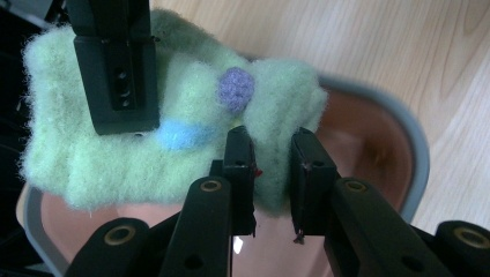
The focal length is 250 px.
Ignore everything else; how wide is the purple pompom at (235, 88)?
approximately 1.5 cm
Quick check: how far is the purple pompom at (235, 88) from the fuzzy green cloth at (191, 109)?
approximately 1.9 cm
